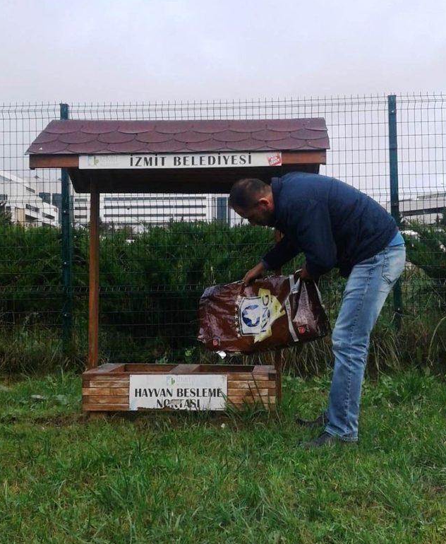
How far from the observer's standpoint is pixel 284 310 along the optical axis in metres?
4.39

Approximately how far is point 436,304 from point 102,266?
3684 mm

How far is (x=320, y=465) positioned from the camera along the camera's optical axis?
3331 millimetres

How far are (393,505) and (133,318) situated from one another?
4.57m

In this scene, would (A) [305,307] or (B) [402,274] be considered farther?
(B) [402,274]

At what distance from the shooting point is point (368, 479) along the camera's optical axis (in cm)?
308

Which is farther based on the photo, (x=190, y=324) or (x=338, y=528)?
(x=190, y=324)

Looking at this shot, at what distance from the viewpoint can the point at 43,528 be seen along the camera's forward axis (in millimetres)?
2645

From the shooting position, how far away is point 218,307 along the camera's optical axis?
464cm

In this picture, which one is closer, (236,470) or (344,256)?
(236,470)

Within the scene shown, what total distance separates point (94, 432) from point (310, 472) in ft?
5.50

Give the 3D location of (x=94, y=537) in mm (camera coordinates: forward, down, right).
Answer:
(2522, 1078, -524)

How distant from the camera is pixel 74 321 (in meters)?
6.98

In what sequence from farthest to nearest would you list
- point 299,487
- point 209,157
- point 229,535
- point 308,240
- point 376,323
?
point 376,323 > point 209,157 > point 308,240 > point 299,487 > point 229,535

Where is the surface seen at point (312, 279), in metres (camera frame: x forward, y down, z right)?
(4.21, 0.05, 0.61)

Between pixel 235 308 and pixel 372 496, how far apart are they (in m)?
1.92

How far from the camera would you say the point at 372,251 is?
3.88 meters

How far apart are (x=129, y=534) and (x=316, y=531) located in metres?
0.77

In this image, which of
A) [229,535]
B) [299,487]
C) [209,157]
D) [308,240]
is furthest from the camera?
[209,157]

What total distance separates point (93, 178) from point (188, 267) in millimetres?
2142

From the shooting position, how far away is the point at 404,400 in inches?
197

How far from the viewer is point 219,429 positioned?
14.0ft

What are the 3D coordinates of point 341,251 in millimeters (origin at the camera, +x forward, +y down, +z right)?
(3998, -130, 767)
